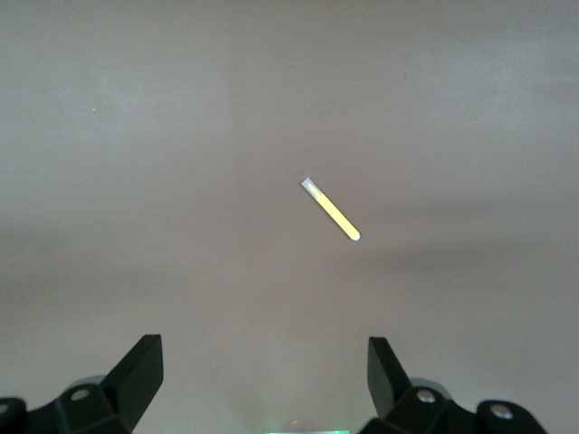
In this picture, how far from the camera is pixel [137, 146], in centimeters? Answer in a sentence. The range from the camera to pixel [137, 146] is 55.1 cm.
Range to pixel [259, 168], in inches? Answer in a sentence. Measured from the camera, pixel [259, 168] is 21.9 in away.
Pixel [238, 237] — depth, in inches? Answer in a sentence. From the viewpoint of this photo, pixel [238, 237] is 23.0 in away.
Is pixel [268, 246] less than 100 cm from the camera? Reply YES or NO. YES
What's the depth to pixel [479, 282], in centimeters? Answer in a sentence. The depth of pixel [479, 282] is 59.7 cm.
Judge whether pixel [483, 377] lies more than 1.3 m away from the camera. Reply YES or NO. NO
